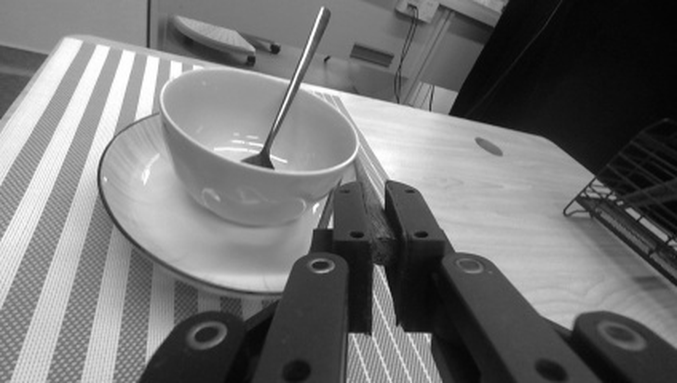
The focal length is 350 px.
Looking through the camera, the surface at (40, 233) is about 18.0 cm away.
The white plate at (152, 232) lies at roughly 19.5 cm from the camera.
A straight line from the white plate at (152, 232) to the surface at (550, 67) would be 169.9 cm long.
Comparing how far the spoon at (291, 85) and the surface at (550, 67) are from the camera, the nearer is the spoon at (291, 85).
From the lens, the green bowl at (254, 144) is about 26.5 cm away.
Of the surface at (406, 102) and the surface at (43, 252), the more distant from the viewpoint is the surface at (406, 102).
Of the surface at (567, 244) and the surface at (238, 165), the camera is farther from the surface at (567, 244).
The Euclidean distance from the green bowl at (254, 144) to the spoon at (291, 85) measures 5.3 cm.
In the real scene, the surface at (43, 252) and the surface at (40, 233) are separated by 1.3 cm, point to point.
